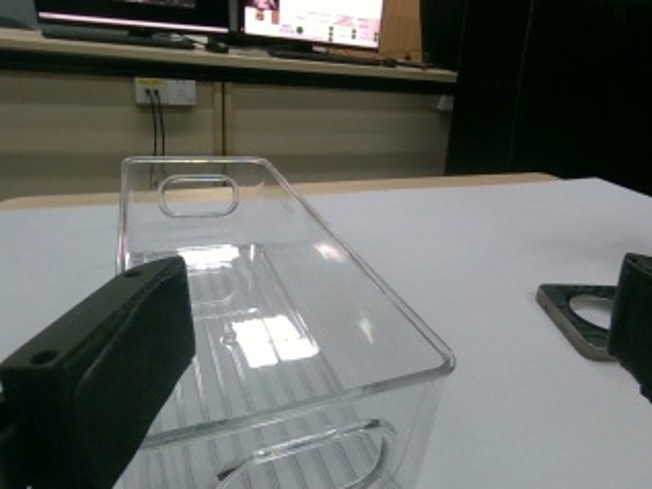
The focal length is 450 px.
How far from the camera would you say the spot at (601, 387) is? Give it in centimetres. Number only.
23.8
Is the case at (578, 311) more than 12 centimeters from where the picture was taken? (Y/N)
Y
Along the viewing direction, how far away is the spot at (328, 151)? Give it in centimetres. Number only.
172.3
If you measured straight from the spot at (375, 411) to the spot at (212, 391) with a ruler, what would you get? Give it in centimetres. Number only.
11.8
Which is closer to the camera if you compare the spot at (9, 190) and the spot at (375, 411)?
spot at (375, 411)
